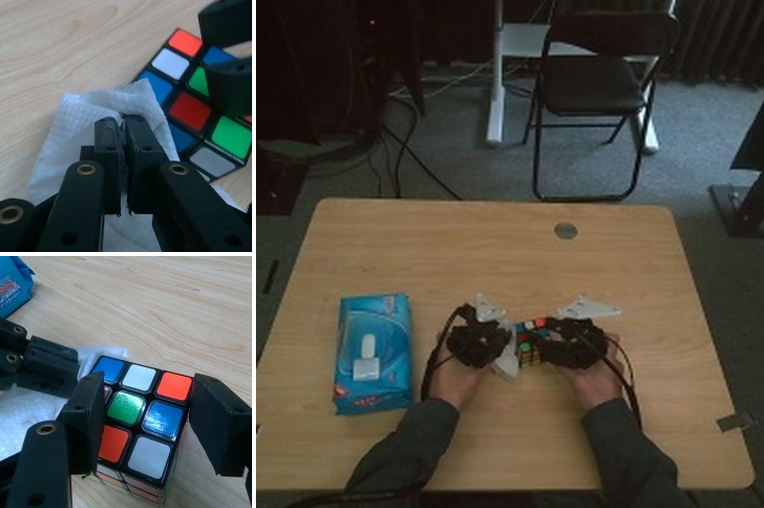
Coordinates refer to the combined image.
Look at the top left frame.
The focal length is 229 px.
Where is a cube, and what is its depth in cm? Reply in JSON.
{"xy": [201, 112], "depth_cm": 9.5}
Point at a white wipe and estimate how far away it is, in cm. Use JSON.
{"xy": [85, 121], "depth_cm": 9.6}
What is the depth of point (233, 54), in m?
0.198
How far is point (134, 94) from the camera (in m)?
0.089
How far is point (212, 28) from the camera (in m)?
0.113
